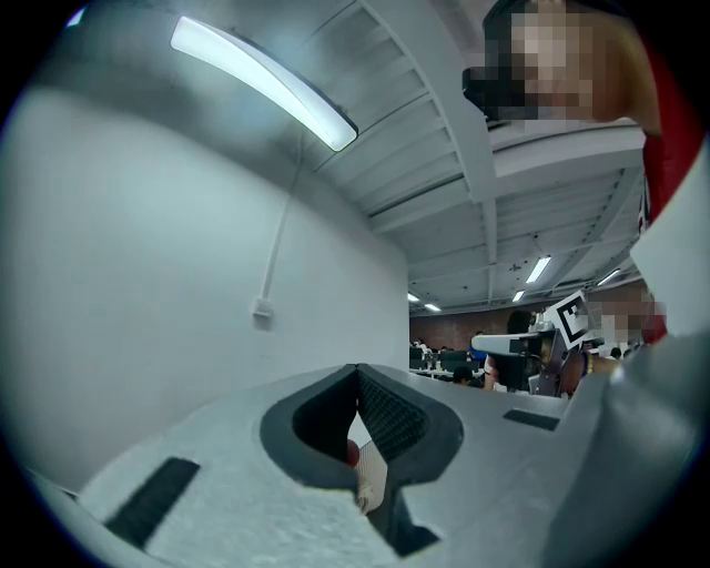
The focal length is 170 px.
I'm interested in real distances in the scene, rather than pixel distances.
need distance the spot at (449, 330) to the spot at (288, 174)
Around 583 cm.
Which has the lower depth value, the spot at (237, 241) or the spot at (376, 188)?
The spot at (237, 241).
330 cm — is the spot at (449, 330) closer than that to the camera? (yes/no)
No.
